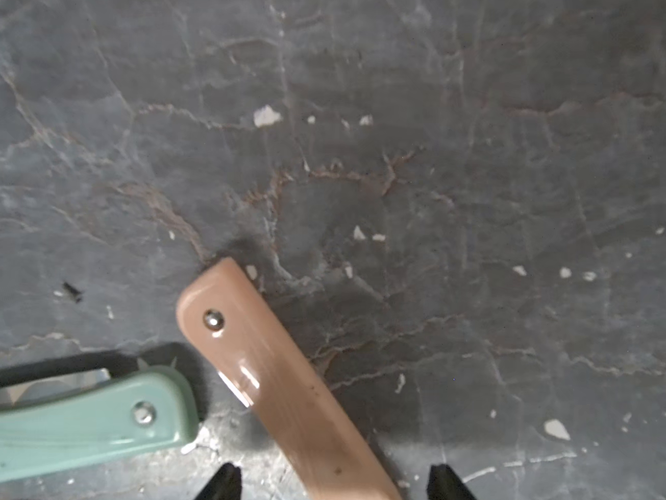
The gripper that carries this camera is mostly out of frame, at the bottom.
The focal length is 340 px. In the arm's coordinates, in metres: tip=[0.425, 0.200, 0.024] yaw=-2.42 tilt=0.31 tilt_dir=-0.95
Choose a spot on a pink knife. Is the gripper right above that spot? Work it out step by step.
Pink knife: at (292, 411)
Where the gripper would land: (341, 464)
Error right in the picture ≈ -0.013 m
Error up in the picture ≈ 0.015 m
Picture right, in the arm's axes = (cos(yaw), sin(yaw)) = (cos(-2.42), sin(-2.42)) = (-0.751, -0.661)
Picture up, in the arm's axes = (-sin(yaw), cos(yaw)) = (0.661, -0.751)
Move = error right · picture right + error up · picture up = -0.013 · (-0.751, -0.661) + 0.015 · (0.661, -0.751) = (0.020, -0.003) m
New position = tip + move = (0.425, 0.200) + (0.020, -0.003) = (0.445, 0.197) m
Distance to move = √(0.020² + (-0.003)²) = 0.02022 m
Lined up (within 0.02 m)? 0.02022 ≥ 0.02, so no
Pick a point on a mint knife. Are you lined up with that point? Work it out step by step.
Mint knife: at (27, 436)
Where the gripper would land: (341, 464)
Error right in the picture ≈ -0.085 m
Error up in the picture ≈ 0.011 m
Picture right, in the arm's axes = (cos(yaw), sin(yaw)) = (cos(-2.42), sin(-2.42)) = (-0.751, -0.661)
Picture up, in the arm's axes = (-sin(yaw), cos(yaw)) = (0.661, -0.751)
Move = error right · picture right + error up · picture up = -0.085 · (-0.751, -0.661) + 0.011 · (0.661, -0.751) = (0.071, 0.048) m
New position = tip + move = (0.425, 0.200) + (0.071, 0.048) = (0.496, 0.248) m
Distance to move = √(0.071² + 0.048²) = 0.086 m
Lined up (within 0.02 m)? 0.086 ≥ 0.02, so no
